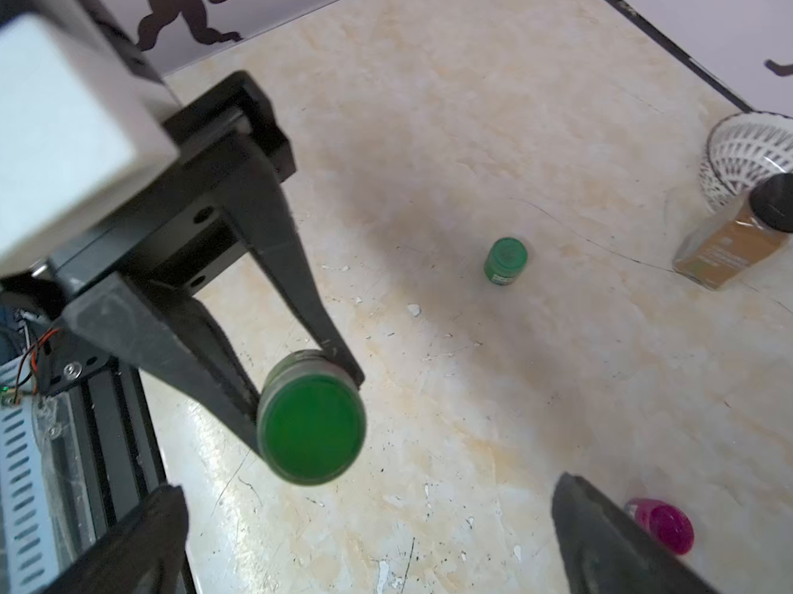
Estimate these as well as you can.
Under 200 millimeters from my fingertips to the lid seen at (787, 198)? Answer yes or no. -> no
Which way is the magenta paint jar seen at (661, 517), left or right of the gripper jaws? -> right
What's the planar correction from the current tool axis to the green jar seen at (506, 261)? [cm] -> right 12.5 centimeters; down 6.4 centimeters
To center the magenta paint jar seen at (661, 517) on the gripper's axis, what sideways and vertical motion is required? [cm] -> right 21.0 centimeters; down 18.7 centimeters
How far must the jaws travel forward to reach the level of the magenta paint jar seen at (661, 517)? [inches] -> approximately 4.9 inches
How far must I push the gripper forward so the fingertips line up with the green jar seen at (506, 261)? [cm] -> approximately 27.3 centimeters
